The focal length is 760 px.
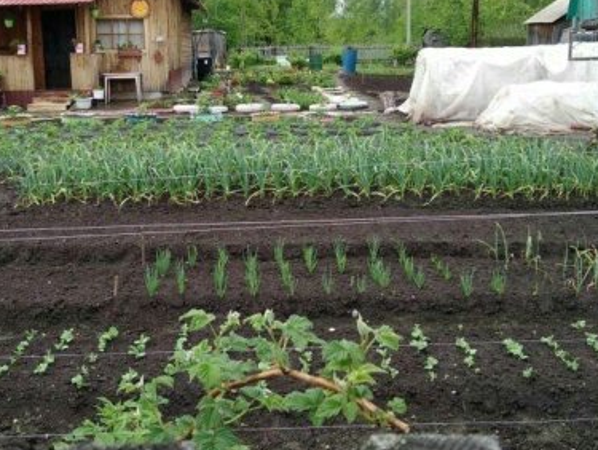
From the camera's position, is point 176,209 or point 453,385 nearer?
point 453,385

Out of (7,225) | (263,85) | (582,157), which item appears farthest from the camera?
(263,85)

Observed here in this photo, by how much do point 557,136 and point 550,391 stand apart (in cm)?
942

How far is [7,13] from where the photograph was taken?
1875cm

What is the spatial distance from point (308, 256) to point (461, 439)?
4.12 m

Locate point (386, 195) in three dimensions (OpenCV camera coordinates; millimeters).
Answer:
(782, -273, 6984)

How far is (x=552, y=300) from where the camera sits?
4618 mm

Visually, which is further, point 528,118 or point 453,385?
point 528,118

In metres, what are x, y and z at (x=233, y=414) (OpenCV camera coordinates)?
(-0.19, 0.52, 2.17)

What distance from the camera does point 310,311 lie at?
14.7ft

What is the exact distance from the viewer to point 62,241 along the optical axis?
18.5 ft

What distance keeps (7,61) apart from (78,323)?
16264mm

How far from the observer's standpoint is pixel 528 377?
3728 mm

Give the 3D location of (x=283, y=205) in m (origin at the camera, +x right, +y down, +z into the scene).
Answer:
(-0.15, -0.18, 6.75)

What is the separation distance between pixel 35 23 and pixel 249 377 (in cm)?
1916

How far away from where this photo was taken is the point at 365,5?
5691 cm

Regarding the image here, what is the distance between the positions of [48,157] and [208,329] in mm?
4389

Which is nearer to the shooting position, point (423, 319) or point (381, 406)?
point (381, 406)

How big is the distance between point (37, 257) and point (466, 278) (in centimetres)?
301

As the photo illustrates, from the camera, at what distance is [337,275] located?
5.05m

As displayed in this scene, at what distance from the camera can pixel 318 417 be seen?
1859 millimetres

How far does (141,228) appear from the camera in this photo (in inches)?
206

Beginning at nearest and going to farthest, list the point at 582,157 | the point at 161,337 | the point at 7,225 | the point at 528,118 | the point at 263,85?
the point at 161,337
the point at 7,225
the point at 582,157
the point at 528,118
the point at 263,85
